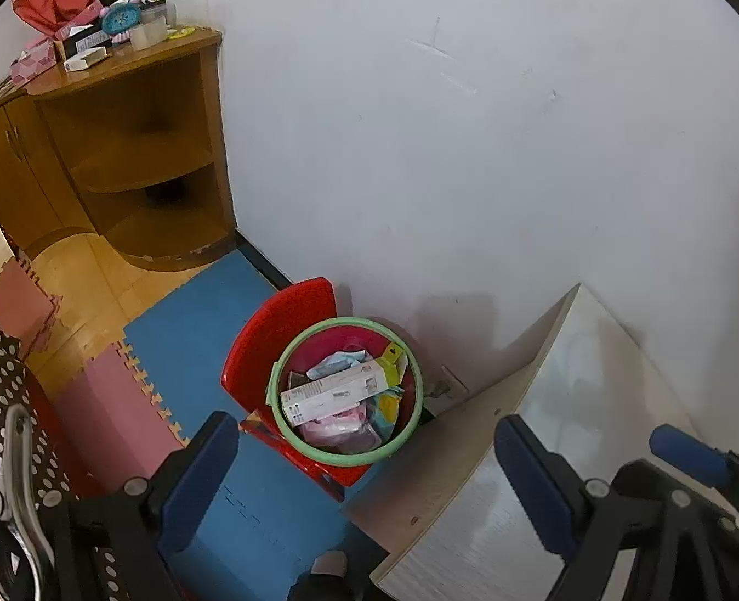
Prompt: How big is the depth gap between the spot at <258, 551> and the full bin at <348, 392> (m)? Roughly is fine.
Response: approximately 0.22 m

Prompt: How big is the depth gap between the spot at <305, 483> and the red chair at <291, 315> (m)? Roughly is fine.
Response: approximately 0.21 m

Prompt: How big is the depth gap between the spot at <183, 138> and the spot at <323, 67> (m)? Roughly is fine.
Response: approximately 0.41 m

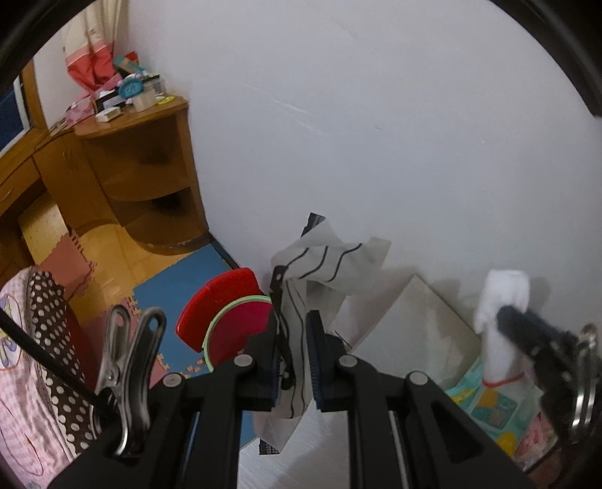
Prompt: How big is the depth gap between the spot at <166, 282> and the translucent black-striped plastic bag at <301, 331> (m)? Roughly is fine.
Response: approximately 0.99 m

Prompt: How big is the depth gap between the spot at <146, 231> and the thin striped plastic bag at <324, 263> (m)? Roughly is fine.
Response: approximately 1.02 m

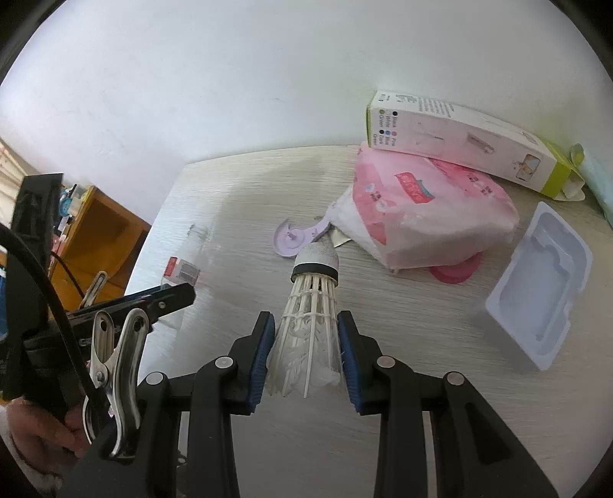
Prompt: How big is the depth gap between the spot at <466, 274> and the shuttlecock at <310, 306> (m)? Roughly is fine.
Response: approximately 0.04 m

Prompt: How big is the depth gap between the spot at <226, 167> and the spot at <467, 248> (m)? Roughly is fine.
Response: approximately 0.20 m

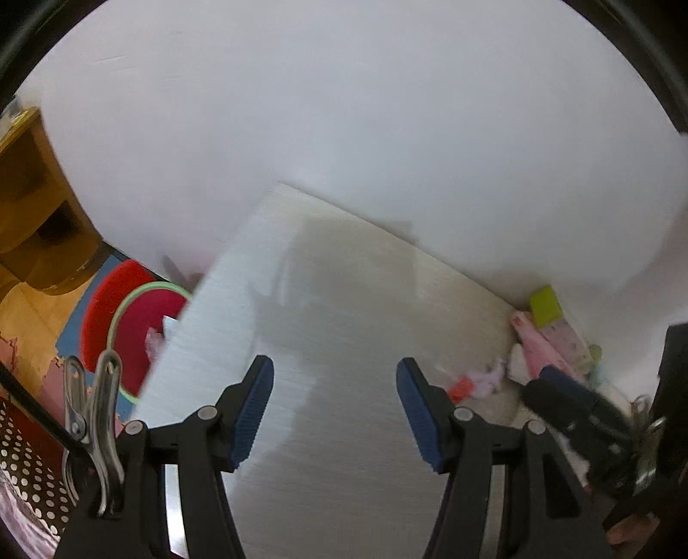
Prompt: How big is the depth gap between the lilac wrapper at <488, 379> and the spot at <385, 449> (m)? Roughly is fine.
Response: approximately 0.05 m

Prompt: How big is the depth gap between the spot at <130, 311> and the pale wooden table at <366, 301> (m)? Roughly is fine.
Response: approximately 0.17 m

